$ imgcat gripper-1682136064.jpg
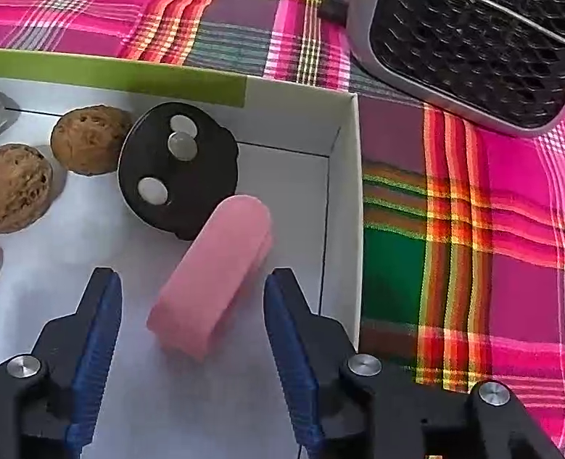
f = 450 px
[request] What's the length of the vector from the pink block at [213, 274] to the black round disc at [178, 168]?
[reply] 3.8 centimeters
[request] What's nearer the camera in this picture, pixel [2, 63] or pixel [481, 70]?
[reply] pixel [2, 63]
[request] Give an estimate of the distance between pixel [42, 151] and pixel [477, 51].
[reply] 17.8 centimeters
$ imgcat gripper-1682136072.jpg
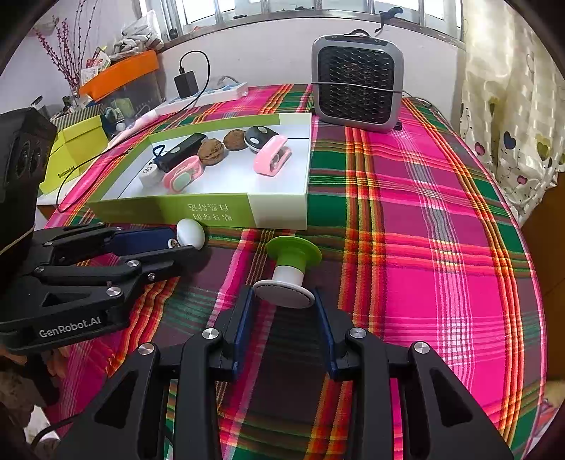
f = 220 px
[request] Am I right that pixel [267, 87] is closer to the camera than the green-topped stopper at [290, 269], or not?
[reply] no
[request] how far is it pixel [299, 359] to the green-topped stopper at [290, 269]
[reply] 5.2 centimeters
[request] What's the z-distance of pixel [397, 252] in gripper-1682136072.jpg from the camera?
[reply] 14.0 centimeters
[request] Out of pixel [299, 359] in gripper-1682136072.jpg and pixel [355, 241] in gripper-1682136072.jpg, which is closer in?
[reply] pixel [299, 359] in gripper-1682136072.jpg
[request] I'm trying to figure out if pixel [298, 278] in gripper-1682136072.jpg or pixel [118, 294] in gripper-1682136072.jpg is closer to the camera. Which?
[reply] pixel [118, 294] in gripper-1682136072.jpg
